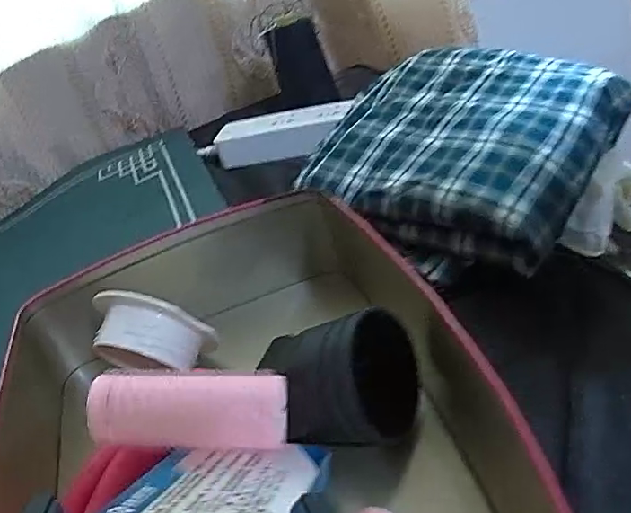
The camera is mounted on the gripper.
Operator: How far is point (x=357, y=250) from me, looking through this camera (metres)? Round it. Answer in JSON.
Robot: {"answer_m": 0.27}
Operator: Roughly how far is point (x=248, y=331) from point (x=81, y=307) in the actual scene (metres)? Round it. Answer in JSON.
Robot: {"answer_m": 0.09}
Operator: Calculate the distance from point (x=301, y=131) to point (x=433, y=407). Use metres. Round it. Answer in JSON.
Robot: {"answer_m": 0.30}
